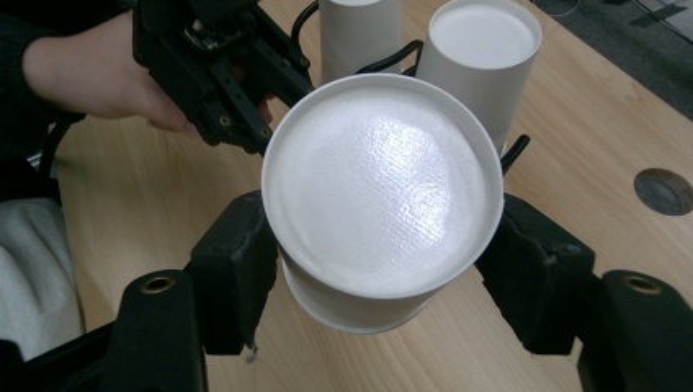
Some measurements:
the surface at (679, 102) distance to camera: 114 cm
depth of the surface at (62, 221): 37 cm
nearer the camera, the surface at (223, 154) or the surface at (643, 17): the surface at (223, 154)
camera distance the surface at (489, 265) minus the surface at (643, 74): -111 cm
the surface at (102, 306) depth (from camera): 32 cm
